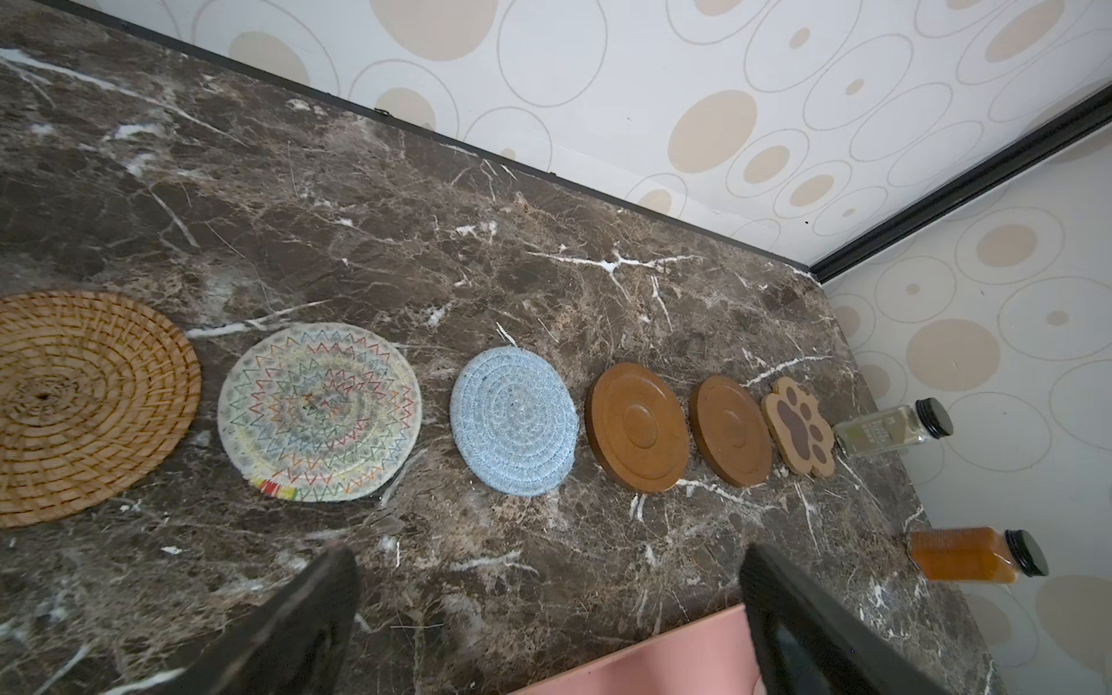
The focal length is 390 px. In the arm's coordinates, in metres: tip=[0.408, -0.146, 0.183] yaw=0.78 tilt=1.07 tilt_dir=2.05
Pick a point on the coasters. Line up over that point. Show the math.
Coasters: at (511, 422)
Spot straight below the gripper: (402, 586)
Gap right in the picture ~ 0.059 m
Gap up in the picture ~ 0.099 m
Picture right, in the arm's axes = (cos(yaw), sin(yaw)) = (cos(0.78), sin(0.78)) = (0.711, 0.703)
Picture up, in the arm's axes = (-sin(yaw), cos(yaw)) = (-0.703, 0.711)
Move = gap right * picture right + gap up * picture up = 0.059 * (0.711, 0.703) + 0.099 * (-0.703, 0.711) = (-0.028, 0.112) m
Goal = tip + move = (0.408, -0.146) + (-0.028, 0.112) = (0.380, -0.034) m
Length of the move = sqrt((-0.028)**2 + 0.112**2) = 0.115 m
Already lined up (within 0.02 m)? 0.115 >= 0.02, so no
